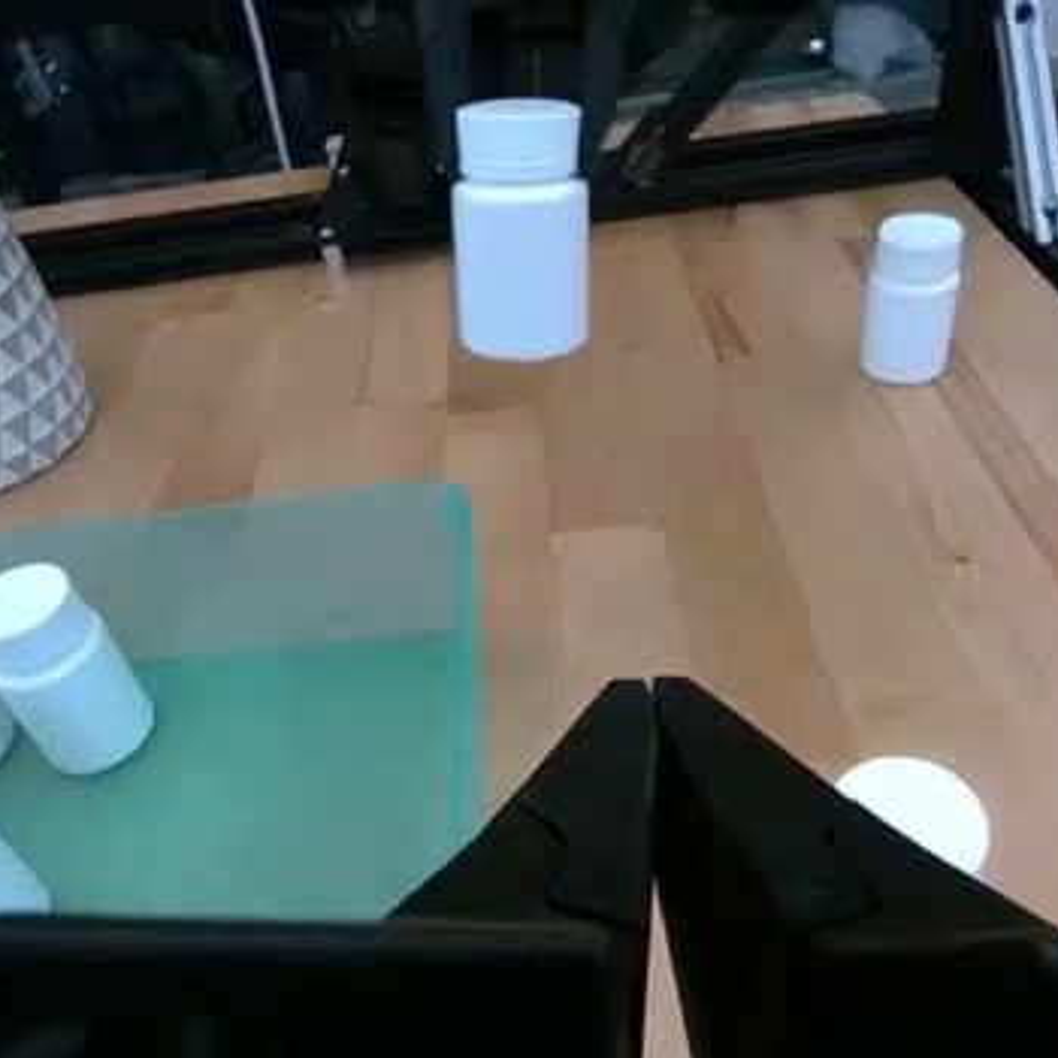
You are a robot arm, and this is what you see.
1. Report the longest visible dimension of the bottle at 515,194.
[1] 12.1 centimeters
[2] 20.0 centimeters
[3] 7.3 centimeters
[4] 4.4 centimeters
3
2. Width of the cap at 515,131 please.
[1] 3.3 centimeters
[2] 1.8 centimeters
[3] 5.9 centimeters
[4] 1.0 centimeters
1
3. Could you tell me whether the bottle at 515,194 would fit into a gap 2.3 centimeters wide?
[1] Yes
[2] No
2
